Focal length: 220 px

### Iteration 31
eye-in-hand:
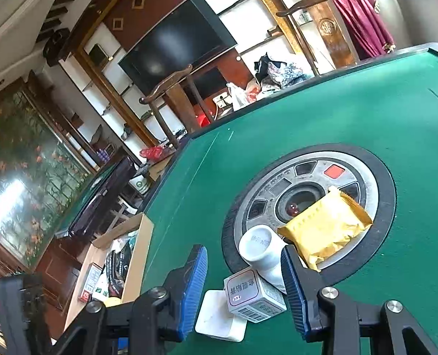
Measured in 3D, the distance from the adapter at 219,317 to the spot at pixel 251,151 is 324 mm.

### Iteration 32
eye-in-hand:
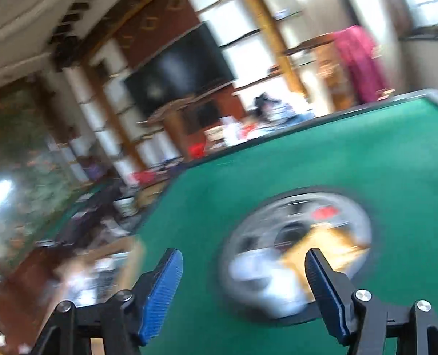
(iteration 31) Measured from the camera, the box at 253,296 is 156 mm away.
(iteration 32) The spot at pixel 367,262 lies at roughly 183 mm from the camera.
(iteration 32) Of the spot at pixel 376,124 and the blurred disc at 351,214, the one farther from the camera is the spot at pixel 376,124.
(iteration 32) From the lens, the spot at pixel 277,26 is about 1672 mm away.
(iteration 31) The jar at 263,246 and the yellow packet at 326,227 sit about 75 mm from each other.
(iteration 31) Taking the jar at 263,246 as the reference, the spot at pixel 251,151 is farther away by 293 mm.
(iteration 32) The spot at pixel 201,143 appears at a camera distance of 2525 mm.
